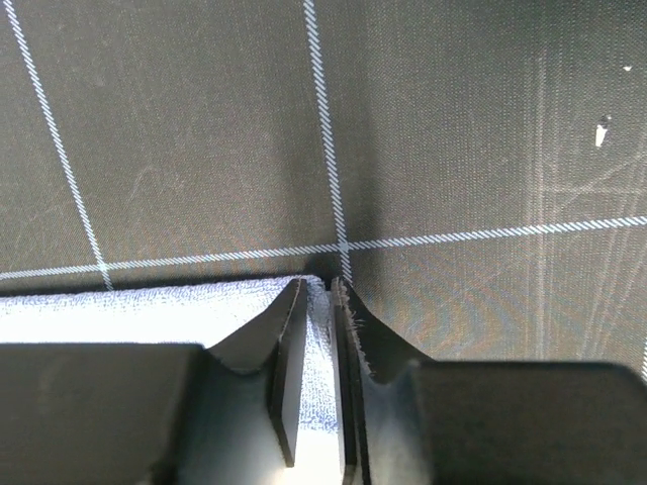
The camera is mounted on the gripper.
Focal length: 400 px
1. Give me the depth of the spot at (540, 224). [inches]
5.2
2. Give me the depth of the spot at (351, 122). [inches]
5.1
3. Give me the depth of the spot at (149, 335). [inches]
6.8
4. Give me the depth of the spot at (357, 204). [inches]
5.5
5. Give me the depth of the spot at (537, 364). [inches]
1.3
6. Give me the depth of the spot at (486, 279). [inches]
5.6
